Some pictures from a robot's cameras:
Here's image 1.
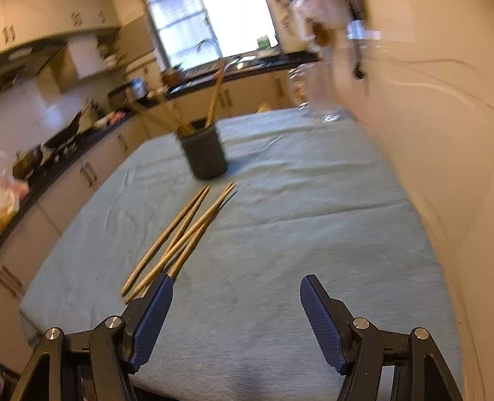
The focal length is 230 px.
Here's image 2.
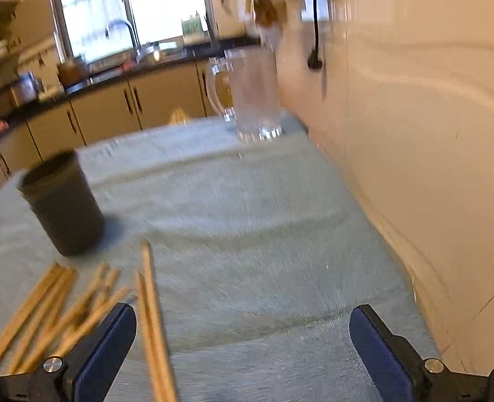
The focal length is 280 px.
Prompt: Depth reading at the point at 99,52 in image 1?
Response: 1343 mm.

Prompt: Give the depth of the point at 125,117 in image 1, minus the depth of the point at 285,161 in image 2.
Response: 1066 mm.

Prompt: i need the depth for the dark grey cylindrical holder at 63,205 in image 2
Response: 244 mm.

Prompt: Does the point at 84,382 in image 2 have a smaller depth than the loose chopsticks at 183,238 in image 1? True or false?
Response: True.

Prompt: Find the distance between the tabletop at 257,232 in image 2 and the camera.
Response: 272 mm.

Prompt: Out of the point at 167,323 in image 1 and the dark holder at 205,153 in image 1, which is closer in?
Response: The point at 167,323 in image 1.

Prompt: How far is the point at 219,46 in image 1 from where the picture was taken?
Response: 1755 mm.

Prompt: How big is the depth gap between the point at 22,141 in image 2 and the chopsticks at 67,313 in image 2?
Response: 1009 mm.

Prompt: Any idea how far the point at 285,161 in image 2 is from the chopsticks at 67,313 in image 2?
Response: 326 mm.

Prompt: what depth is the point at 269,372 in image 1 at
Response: 147 mm.

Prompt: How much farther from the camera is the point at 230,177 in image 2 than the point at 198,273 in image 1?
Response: 112 mm.

